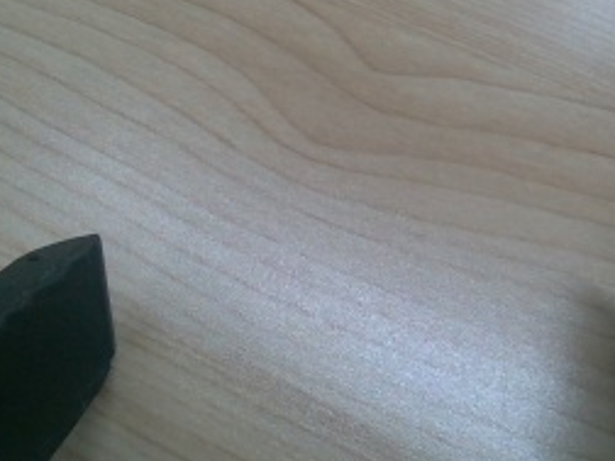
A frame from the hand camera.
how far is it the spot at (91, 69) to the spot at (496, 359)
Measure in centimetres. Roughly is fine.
11 centimetres
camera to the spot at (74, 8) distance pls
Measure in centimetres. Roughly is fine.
14 centimetres
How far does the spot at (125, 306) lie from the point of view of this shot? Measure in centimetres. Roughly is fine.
10 centimetres
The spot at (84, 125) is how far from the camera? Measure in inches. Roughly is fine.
5 inches
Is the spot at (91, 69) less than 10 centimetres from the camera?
no
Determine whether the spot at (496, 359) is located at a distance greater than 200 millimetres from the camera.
no
